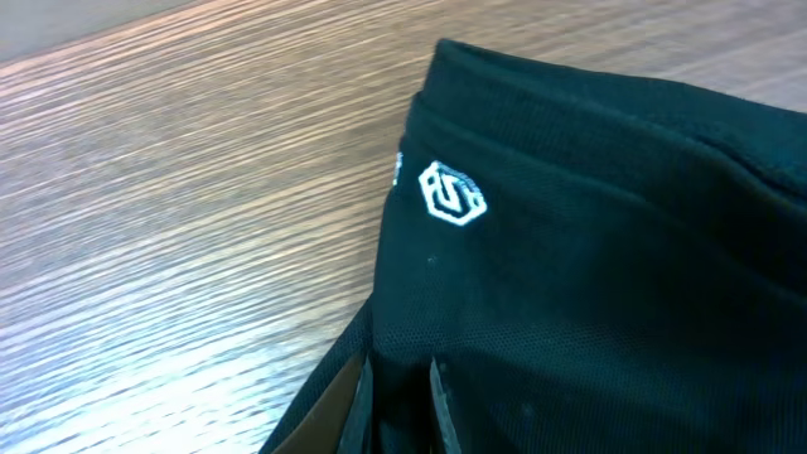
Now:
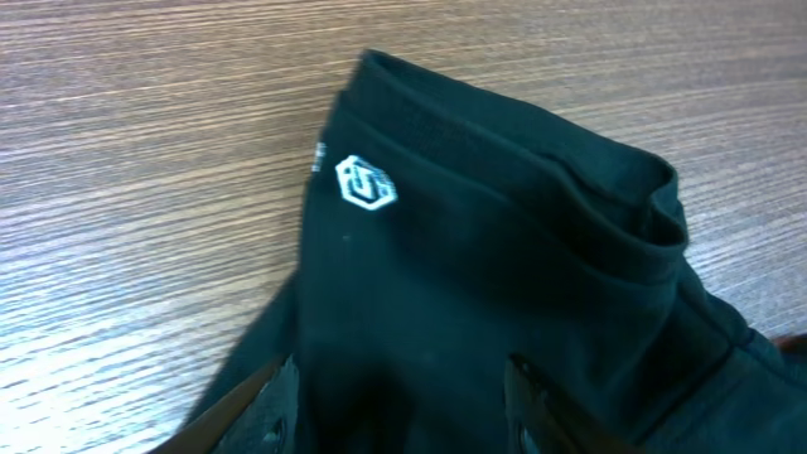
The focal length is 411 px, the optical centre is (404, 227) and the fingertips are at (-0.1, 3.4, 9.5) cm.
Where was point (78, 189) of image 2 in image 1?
[128, 240]
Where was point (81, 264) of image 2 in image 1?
[128, 313]
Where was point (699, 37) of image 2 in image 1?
out of view
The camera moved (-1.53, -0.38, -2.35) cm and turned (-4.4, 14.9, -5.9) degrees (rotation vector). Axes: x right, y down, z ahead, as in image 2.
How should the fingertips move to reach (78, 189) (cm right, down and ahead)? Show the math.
Match in image 1: (128, 240)
Lens distortion: small
Corrected for the turn = (128, 240) rotated by (4.4, -14.9, 5.9) degrees = (-65, 165)
Shift in x = -65 - 78 = -143 px
Pixels from centre = -65 - 404 = -469 px
Depth = (focal length × move right - pixels from centre × move ahead) / shift = (411 × (-1.53) - (-469) × (-2.35)) / (-143) = (-628.83 - 1102.15) / (-143) = -1730.98 / (-143) = 12.1 cm
Right of the camera = (x - centre x) × depth / focal length = (78 - 404) × 12.1 / 411 = -9.6 cm
Down from the camera = (y - centre y) × depth / focal length = (189 - 227) × 12.1 / 411 = -1.1 cm
Offset = (right, down, depth) - fingertips = (-9.6, -1.1, 12.1) - (-0.1, 3.4, 9.5) = (-9.5, -4.5, 2.6) cm
Between the fingers? no
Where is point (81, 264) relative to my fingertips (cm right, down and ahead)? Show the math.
Match in image 1: (128, 313)
Lens distortion: small
Corrected for the turn = (128, 313) rotated by (4.4, -14.9, 5.9) degrees = (-68, 256)
Shift in x = -68 - 81 = -149 px
Pixels from centre = -68 - 404 = -472 px
Depth = (focal length × move right - pixels from centre × move ahead) / shift = (411 × (-1.53) - (-472) × (-2.35)) / (-149) = (-628.83 - 1109.2) / (-149) = -1738.03 / (-149) = 11.7 cm
Right of the camera = (x - centre x) × depth / focal length = (81 - 404) × 11.7 / 411 = -9.2 cm
Down from the camera = (y - centre y) × depth / focal length = (264 - 227) × 11.7 / 411 = 1.1 cm
Offset = (right, down, depth) - fingertips = (-9.2, 1.1, 11.7) - (-0.1, 3.4, 9.5) = (-9.1, -2.3, 2.2) cm
Between the fingers? no
